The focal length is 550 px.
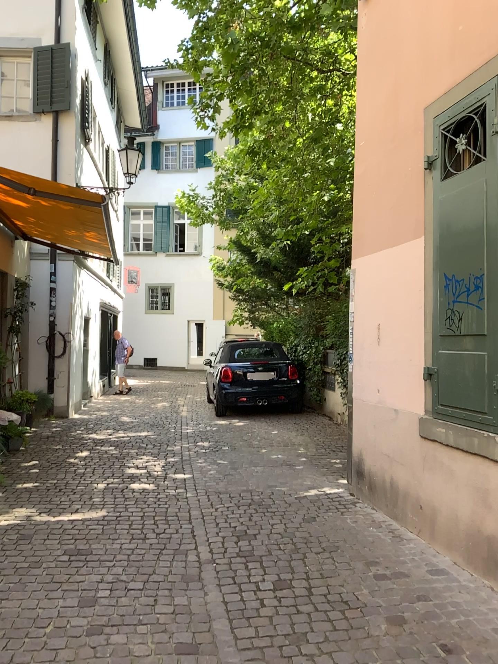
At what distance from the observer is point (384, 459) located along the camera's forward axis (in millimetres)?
4551

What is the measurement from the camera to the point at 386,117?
15.1ft

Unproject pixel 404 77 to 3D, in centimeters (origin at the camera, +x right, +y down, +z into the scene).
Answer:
(121, -197, 432)

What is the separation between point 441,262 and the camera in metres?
3.69

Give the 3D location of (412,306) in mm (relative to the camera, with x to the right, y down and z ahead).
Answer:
(1211, -179, 4133)

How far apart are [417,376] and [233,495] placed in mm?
2003

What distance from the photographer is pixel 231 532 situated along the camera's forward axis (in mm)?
4090

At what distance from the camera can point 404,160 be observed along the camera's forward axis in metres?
4.29

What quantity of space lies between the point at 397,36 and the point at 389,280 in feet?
6.52

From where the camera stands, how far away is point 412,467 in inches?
161

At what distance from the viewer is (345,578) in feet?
10.9

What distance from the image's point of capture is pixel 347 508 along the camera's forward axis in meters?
4.61

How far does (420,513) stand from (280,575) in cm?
120

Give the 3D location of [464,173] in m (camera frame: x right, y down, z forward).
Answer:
(1.36, -0.99, 3.52)

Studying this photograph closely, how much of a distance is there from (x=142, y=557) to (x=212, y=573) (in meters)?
0.50

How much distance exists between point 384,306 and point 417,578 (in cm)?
215

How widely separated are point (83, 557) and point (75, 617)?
75 centimetres

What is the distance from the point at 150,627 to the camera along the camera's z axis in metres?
2.74
